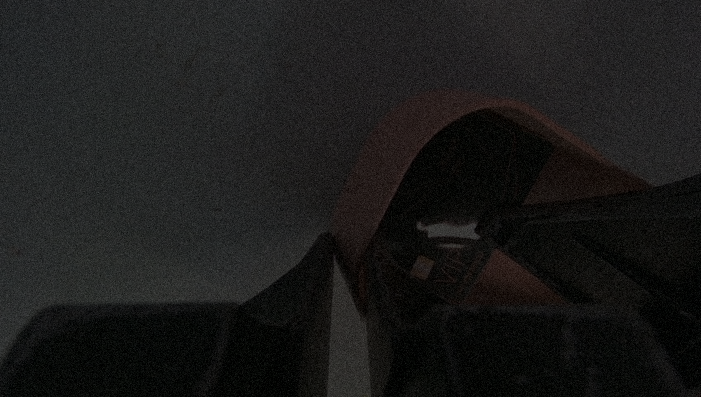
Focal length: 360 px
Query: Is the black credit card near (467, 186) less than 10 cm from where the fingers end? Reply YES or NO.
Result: YES
